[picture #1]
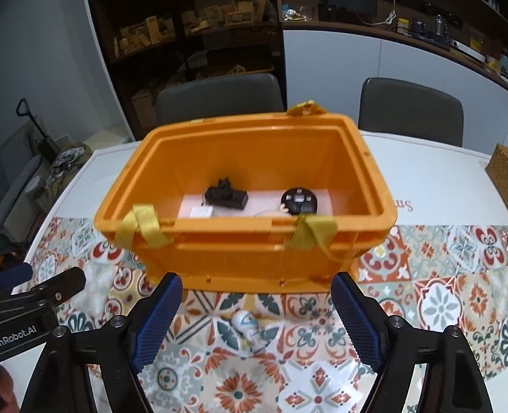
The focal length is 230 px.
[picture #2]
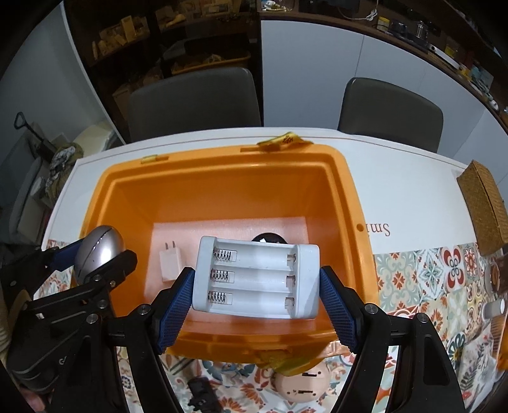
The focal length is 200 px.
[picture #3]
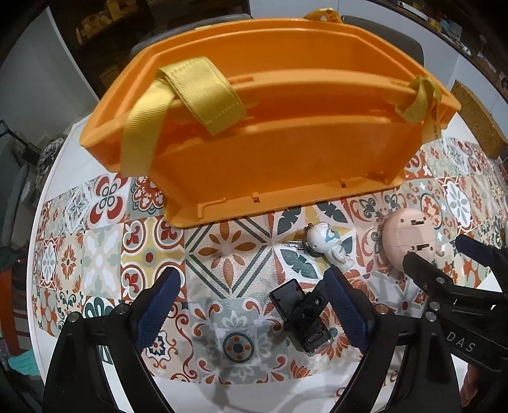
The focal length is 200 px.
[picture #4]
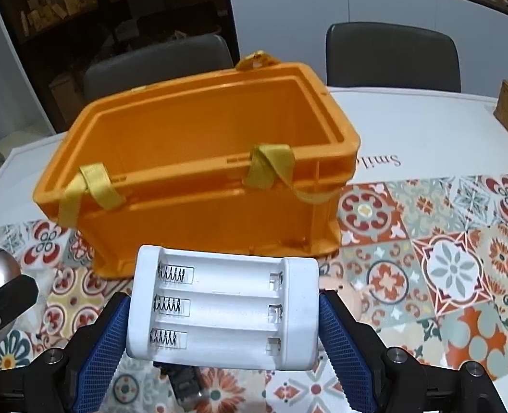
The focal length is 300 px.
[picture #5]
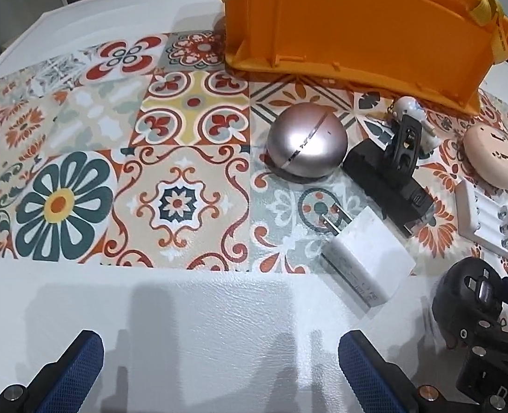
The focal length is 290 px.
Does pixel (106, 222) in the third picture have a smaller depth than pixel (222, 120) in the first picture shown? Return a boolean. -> True
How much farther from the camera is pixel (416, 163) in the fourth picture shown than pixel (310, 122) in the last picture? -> 9.2 inches
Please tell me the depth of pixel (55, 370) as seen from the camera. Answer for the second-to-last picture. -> Approx. 2.4 inches
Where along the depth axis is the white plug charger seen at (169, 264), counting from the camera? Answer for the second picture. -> Approx. 9.9 inches
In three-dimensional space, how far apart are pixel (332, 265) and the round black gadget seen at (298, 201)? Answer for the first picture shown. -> Approx. 4.7 inches
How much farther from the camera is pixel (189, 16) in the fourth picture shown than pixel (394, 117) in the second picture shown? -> 29.5 inches
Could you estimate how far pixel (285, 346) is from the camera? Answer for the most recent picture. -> Approx. 5.6 inches
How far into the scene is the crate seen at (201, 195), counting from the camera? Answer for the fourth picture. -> Approx. 9.3 inches
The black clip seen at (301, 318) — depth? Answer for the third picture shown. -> Approx. 4.8 inches
